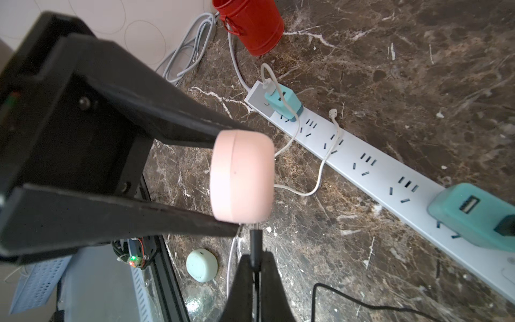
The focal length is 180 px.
Of the two, the red cup and the pink case, the one nearest the camera is the pink case.
The pink case is roughly 2.6 centimeters across.
As the crow flies, the white power strip at (399, 188) to the pink case at (242, 161) is 19.0 centimeters.
In camera coordinates, the white power strip at (399, 188) has a depth of 18.3 centimeters.
